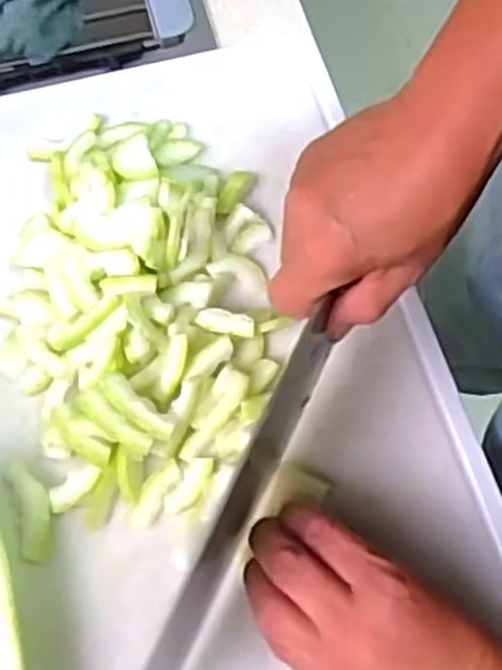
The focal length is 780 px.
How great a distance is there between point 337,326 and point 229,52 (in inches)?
11.07

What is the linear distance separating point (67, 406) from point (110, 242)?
10.0cm

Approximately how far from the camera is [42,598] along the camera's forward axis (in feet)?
1.448

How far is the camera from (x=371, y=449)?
0.466 meters

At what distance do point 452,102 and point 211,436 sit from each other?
0.240m

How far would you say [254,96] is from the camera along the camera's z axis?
0.555 meters

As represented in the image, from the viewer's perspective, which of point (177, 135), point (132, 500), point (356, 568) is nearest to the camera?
point (356, 568)

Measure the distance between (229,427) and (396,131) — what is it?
0.686 feet

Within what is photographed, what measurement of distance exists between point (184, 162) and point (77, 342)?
5.68 inches

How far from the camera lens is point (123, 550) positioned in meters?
0.453

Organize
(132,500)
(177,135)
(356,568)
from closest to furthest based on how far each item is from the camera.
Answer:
1. (356,568)
2. (132,500)
3. (177,135)

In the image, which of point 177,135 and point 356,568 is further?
point 177,135

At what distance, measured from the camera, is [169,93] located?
21.48 inches

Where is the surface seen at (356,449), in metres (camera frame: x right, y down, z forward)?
(0.061, 0.065, 0.466)

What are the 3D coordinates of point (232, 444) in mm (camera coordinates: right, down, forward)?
(-11, 62, 464)

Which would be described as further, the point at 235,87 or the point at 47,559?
the point at 235,87

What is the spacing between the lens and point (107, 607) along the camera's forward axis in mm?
443

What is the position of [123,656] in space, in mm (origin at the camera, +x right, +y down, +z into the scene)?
(-66, 164, 431)

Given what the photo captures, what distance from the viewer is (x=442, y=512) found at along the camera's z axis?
1.489 ft

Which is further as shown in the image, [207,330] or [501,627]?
[207,330]

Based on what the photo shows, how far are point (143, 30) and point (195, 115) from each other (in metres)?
0.217

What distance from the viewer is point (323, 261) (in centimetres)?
33.7

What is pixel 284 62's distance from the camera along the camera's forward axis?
573 millimetres
